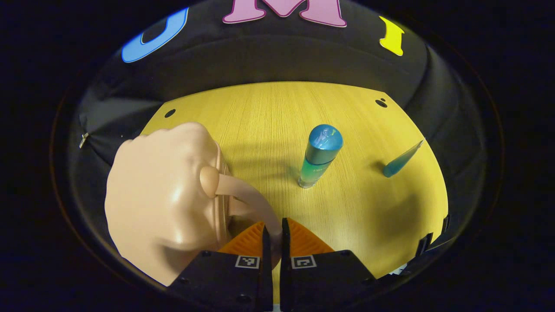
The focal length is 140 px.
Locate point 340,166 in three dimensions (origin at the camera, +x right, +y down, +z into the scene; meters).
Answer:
(0.125, 0.017, 0.276)

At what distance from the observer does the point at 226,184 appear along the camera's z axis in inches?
5.47

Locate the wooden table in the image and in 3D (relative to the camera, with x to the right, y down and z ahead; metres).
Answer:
[269, 108], at (-0.033, -0.162, 0.374)

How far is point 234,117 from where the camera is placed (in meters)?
0.358

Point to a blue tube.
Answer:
(401,159)

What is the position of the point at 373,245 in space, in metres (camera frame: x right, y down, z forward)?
(0.184, 0.197, 0.177)

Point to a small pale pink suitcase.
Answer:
(160,195)

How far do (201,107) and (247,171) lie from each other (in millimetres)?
328

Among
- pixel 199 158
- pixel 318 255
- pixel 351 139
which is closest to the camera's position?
pixel 318 255

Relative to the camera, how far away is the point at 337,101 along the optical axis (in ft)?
1.319

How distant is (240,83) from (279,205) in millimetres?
503

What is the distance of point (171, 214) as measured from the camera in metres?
0.090

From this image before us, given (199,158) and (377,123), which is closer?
(199,158)

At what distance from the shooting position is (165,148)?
12.3cm

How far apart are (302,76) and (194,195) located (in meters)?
0.537

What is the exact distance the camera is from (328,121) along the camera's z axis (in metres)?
0.348

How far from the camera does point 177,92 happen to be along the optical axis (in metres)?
0.416

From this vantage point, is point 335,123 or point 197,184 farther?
point 335,123

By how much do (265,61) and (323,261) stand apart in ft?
1.782

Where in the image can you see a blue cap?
(318, 156)

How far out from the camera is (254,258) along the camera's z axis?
6.5cm
